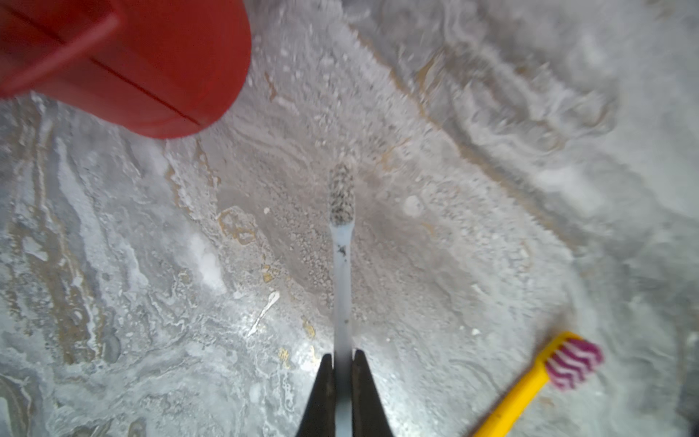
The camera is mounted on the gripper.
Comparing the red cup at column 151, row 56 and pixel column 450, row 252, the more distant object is pixel column 450, row 252.
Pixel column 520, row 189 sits 0.125 m from the camera.
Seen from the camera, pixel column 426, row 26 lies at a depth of 0.123 m.
